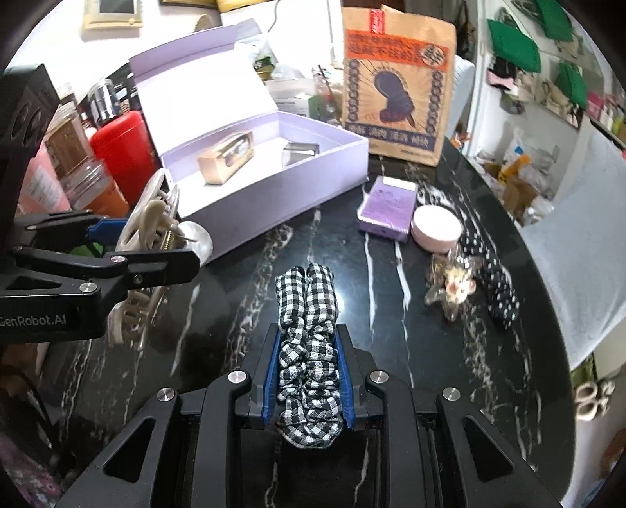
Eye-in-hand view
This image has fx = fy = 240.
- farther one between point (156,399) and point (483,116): point (483,116)
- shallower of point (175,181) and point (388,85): point (388,85)
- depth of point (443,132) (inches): 10.5
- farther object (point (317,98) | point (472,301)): point (317,98)
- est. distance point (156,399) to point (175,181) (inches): 15.0
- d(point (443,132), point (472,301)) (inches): 9.7
